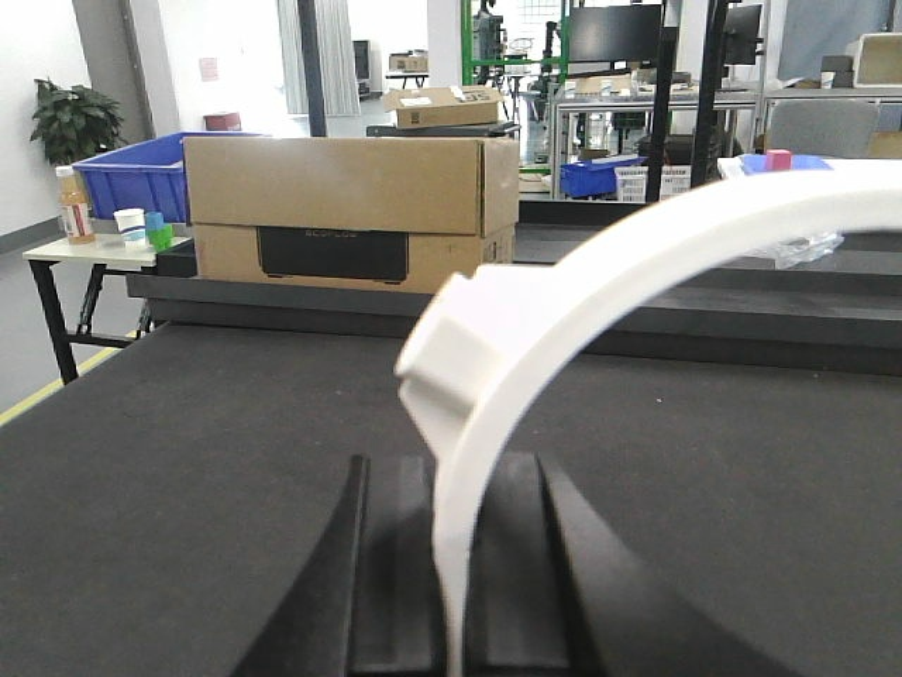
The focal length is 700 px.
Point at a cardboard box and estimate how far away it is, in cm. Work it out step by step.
Position in the image: (399, 215)
Endpoints: (191, 214), (516, 216)
Size in pixels = sqrt((516 - 191)**2 + (216 - 214)**2) = 325 px
Physical size ~ 49.0 cm
Distance from the camera = focal length * physical size / size in pixels = 700 * 49.0 / 325 = 105.5 cm
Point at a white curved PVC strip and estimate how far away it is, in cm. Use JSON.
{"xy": [496, 334], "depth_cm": 8.9}
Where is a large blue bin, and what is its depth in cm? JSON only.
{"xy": [143, 175], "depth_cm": 167.3}
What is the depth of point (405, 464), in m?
0.104
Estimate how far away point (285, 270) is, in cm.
105.6
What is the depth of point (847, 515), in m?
0.638
